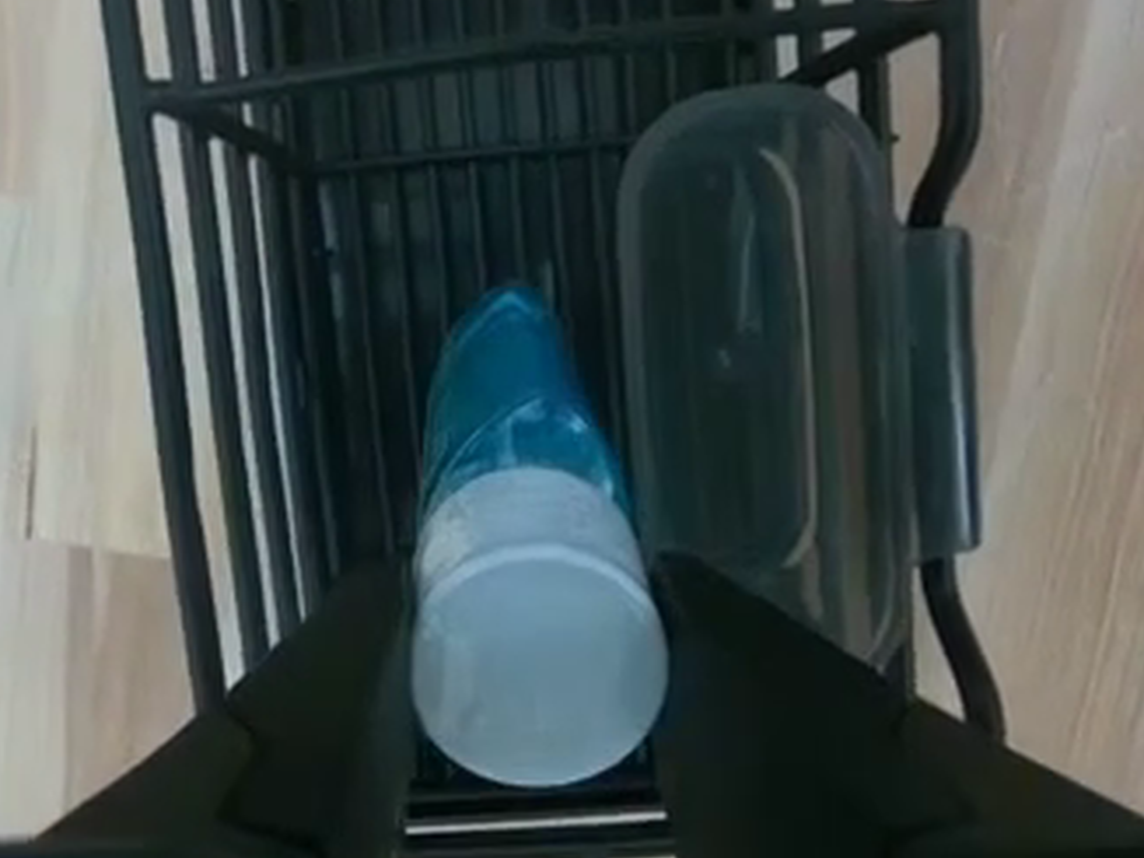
For the white cap, the width is 20 mm.
The object referred to as the white cap is roughly 27 mm long.
